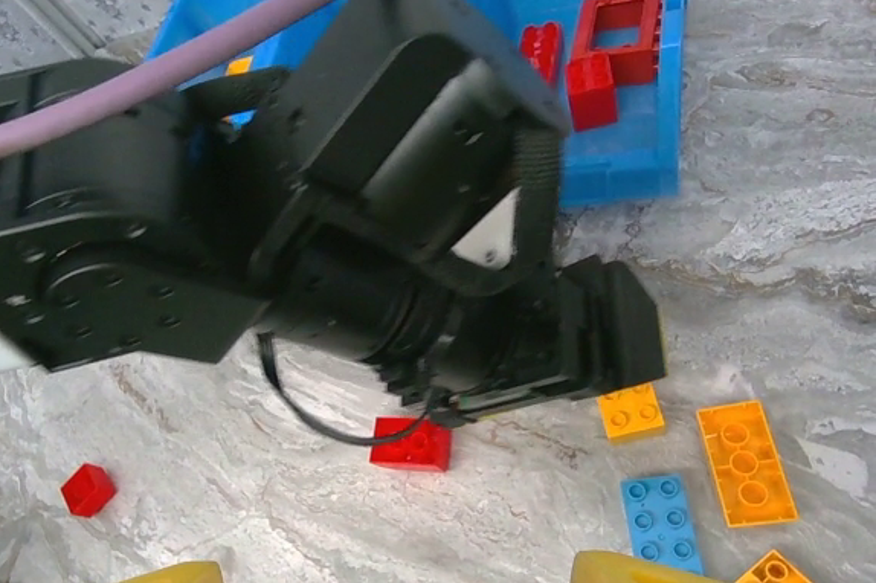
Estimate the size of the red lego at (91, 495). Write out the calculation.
True span ≈ 3.8 cm
Endpoints: (72, 475), (103, 507)
Apparent span = √((103 - 72)² + (507 - 475)²) = 45 px
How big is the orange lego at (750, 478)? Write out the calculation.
True span ≈ 6.3 cm
Endpoints: (728, 404), (764, 524)
Apparent span = √((764 - 728)² + (524 - 404)²) = 125 px
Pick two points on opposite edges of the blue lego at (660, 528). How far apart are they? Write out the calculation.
True span ≈ 3.1 cm
Endpoints: (631, 535), (690, 521)
Apparent span = √((690 - 631)² + (535 - 521)²) = 61 px
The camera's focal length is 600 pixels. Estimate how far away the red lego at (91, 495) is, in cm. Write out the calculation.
Depth = focal length · true span / apparent span = 600 · 3.8 / 45 = 50.7 cm
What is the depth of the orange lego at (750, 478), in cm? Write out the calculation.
Depth = focal length · true span / apparent span = 600 · 6.3 / 125 = 30.2 cm
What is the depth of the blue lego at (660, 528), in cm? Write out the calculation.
Depth = focal length · true span / apparent span = 600 · 3.1 / 61 = 30.5 cm
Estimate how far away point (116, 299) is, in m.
0.155
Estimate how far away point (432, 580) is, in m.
0.369
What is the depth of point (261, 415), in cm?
47.5
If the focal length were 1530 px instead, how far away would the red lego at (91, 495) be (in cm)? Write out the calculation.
Depth = focal length · true span / apparent span = 1530 · 3.8 / 45 = 129.2 cm
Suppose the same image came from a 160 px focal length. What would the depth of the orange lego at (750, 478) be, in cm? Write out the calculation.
Depth = focal length · true span / apparent span = 160 · 6.3 / 125 = 8.1 cm
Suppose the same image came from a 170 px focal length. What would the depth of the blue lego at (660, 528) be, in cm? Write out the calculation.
Depth = focal length · true span / apparent span = 170 · 3.1 / 61 = 8.6 cm
